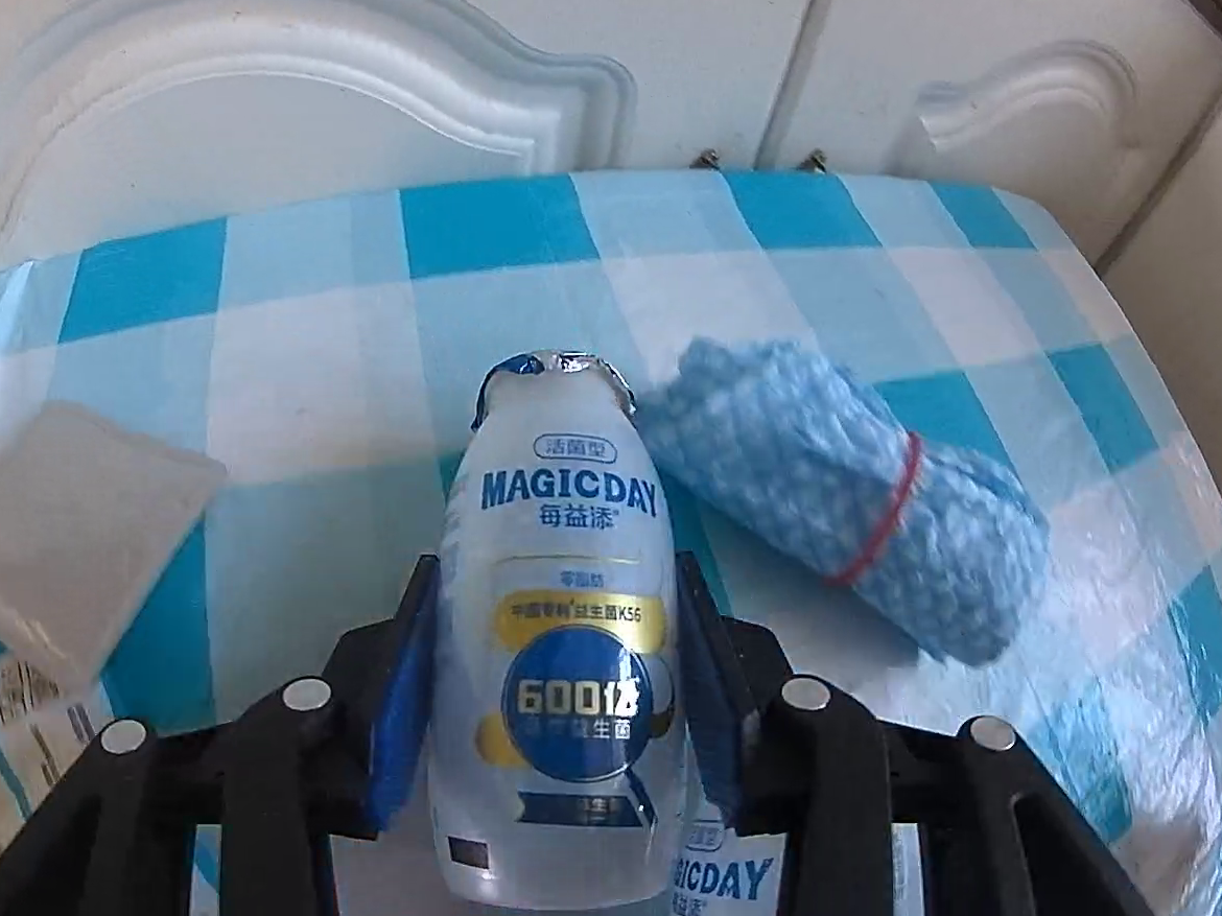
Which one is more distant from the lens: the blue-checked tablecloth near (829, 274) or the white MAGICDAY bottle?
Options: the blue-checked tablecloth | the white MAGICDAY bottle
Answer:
the blue-checked tablecloth
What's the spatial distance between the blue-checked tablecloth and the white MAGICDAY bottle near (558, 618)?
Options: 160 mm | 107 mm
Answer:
160 mm
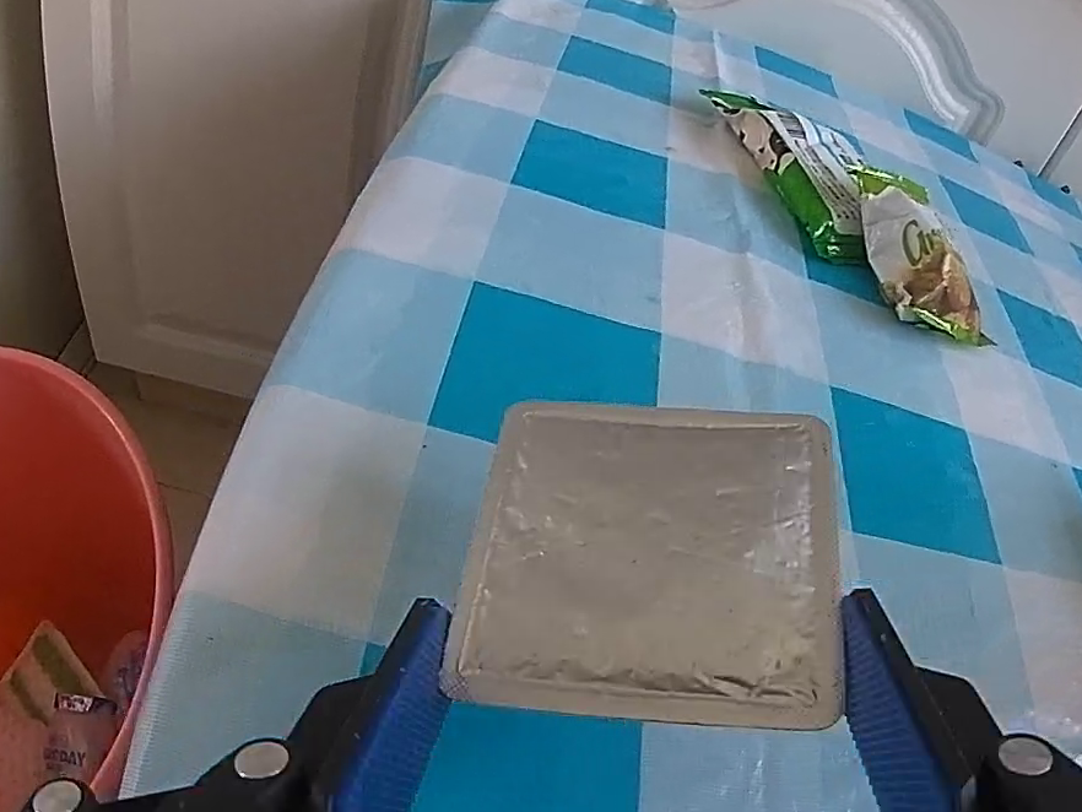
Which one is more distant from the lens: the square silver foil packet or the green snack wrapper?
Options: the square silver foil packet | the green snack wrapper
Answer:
the green snack wrapper
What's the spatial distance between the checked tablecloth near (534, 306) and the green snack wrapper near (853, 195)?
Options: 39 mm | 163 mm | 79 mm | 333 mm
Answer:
163 mm
